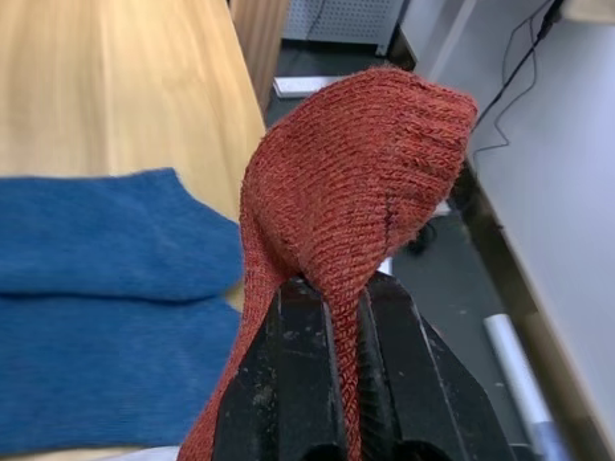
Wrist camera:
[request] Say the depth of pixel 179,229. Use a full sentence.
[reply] Seen from the camera, pixel 179,229 lies at a depth of 285 millimetres.
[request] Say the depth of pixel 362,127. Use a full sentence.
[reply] Seen from the camera, pixel 362,127 lies at a depth of 94 millimetres.
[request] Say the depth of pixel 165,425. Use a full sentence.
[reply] Seen from the camera, pixel 165,425 lies at a depth of 222 millimetres.
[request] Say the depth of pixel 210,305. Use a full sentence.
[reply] Seen from the camera, pixel 210,305 lies at a depth of 261 millimetres.
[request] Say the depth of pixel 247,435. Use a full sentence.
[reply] Seen from the camera, pixel 247,435 lies at a depth of 61 millimetres.
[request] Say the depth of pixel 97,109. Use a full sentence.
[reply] Seen from the camera, pixel 97,109 lies at a depth of 351 millimetres.
